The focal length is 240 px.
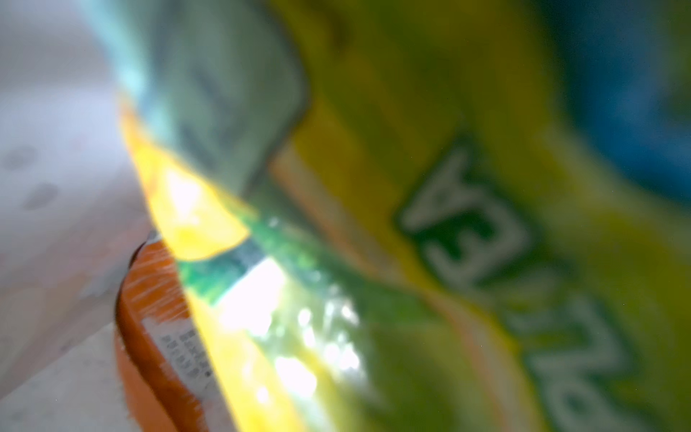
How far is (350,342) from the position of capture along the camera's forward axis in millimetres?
44

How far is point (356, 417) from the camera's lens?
0.06 meters

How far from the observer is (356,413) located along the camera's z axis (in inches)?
2.34

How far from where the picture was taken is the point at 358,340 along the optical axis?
4.4 cm

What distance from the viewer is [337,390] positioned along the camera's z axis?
5.9 centimetres

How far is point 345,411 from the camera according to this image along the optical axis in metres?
0.06
